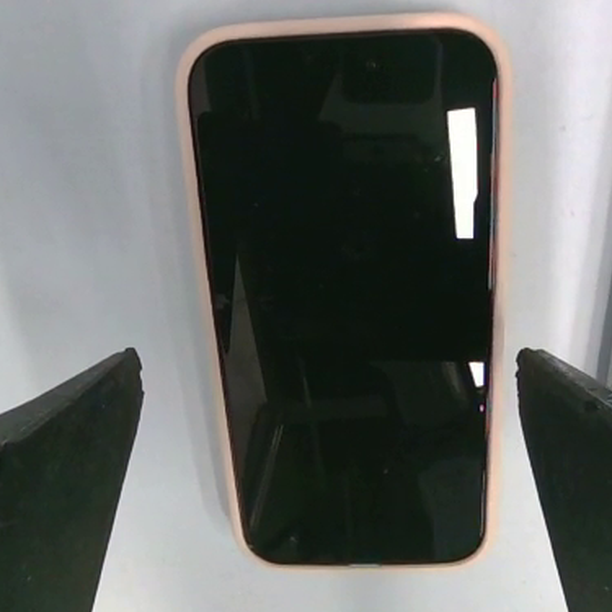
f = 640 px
**Question:** Does the cased phone at pixel column 343, row 297 have a width larger than 10 centimetres?
**Answer:** No

